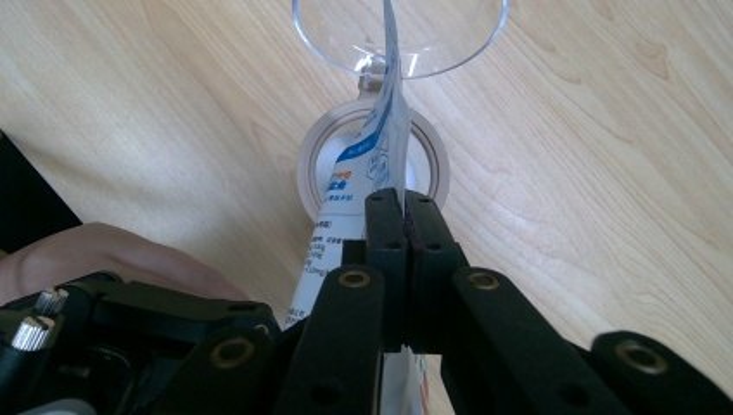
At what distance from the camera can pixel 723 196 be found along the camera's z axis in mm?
308

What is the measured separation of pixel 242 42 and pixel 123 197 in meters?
0.14

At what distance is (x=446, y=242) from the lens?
0.08m

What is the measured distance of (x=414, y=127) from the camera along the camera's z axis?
19.5 centimetres

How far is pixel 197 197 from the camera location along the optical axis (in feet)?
0.90

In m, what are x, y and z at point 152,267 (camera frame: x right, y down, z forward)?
(-0.092, 0.026, 0.162)

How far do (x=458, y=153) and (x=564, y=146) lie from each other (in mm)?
87

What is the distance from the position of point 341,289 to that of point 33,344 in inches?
3.28

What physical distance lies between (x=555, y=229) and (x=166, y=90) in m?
0.31

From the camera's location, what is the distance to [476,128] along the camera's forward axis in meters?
0.29

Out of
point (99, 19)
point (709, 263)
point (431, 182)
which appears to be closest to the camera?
point (431, 182)

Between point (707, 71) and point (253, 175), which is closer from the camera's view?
point (253, 175)

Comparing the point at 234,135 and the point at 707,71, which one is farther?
the point at 707,71

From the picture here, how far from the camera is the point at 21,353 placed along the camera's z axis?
3.59 inches

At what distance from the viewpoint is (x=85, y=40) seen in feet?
0.89

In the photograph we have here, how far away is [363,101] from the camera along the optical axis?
0.628 feet

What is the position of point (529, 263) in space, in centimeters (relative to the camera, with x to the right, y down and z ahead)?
(12.8, 4.4, 29.2)

